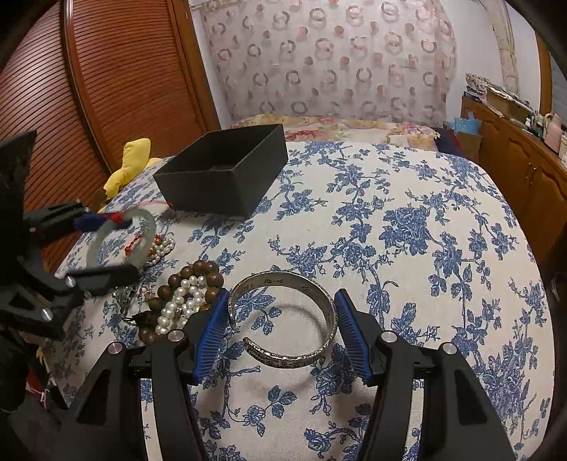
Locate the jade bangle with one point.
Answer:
(142, 227)

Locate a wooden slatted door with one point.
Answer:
[106,89]

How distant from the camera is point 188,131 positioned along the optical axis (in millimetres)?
1111

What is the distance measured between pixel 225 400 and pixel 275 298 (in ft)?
0.267

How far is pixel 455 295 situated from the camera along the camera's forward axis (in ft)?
0.399

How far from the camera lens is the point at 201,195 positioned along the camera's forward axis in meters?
0.220

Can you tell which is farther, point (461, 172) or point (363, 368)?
point (461, 172)

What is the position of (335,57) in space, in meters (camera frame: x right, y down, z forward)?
(0.457, -1.566, 1.357)

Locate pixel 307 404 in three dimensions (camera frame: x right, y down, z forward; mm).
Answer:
(14, 95, 99)

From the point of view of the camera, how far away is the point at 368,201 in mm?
208

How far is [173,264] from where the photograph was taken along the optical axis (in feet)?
0.639

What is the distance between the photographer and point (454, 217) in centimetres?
17.1

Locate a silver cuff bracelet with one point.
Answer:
(287, 360)

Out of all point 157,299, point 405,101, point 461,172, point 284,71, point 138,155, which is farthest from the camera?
point 284,71

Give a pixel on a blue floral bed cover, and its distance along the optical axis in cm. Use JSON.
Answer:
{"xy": [408, 231], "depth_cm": 17.2}

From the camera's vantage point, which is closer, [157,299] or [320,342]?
[320,342]

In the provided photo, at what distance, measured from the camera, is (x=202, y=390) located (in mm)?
111

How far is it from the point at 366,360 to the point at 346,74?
209.5cm

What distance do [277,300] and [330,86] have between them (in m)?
2.058

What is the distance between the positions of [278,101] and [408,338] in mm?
2220

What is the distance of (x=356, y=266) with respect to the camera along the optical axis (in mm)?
160
